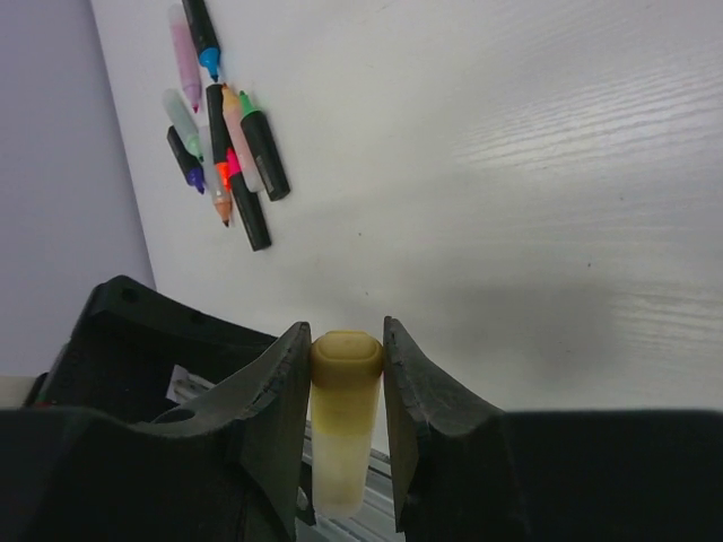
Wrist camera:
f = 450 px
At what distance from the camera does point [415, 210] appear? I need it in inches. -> 11.0 in.
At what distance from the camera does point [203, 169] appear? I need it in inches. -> 19.1 in.
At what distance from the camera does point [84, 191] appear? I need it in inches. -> 25.9 in.
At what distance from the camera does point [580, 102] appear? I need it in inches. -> 7.7 in.
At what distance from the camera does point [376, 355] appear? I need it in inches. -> 5.5 in.
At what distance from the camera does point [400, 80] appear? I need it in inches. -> 10.4 in.
